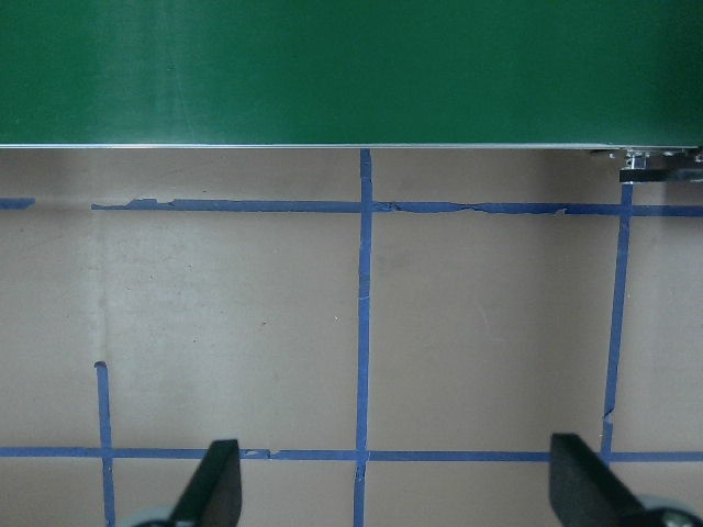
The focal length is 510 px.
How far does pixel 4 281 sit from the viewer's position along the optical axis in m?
0.473

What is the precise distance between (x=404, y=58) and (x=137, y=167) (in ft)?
0.835

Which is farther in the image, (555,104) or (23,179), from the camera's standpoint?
(23,179)

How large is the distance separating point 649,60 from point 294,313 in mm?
354

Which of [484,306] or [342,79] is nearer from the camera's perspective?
[342,79]

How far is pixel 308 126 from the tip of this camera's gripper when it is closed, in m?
0.279

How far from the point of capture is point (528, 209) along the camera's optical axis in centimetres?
46.5

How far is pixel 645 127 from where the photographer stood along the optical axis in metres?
0.385

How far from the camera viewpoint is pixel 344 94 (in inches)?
15.03

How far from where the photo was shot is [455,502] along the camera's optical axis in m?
0.503

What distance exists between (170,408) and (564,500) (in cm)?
43.0

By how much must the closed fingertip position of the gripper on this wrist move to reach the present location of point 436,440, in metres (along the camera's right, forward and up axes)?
(0.068, 0.335, -0.114)

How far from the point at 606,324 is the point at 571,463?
39.5 cm

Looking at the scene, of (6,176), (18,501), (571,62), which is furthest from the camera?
(18,501)

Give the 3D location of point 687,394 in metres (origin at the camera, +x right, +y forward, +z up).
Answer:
(0.321, 0.490, -0.126)

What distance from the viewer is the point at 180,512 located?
0.363ft

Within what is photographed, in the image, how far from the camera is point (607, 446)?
497 millimetres

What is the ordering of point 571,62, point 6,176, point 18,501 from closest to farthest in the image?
point 571,62, point 6,176, point 18,501

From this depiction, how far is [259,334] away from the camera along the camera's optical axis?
1.576 feet

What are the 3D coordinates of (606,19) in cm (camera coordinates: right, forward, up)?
(18.7, 37.5, 18.1)

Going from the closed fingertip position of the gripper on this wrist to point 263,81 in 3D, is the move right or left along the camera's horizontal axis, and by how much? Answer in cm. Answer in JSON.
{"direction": "left", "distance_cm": 7.9}

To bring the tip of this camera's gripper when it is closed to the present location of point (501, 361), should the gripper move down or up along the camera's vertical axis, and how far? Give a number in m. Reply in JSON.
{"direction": "down", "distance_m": 0.036}

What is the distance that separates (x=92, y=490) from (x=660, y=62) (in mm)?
625

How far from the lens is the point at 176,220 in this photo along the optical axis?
1.530 ft

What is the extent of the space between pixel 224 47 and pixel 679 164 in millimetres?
366

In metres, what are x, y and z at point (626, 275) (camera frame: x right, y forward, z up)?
(0.253, 0.474, -0.011)
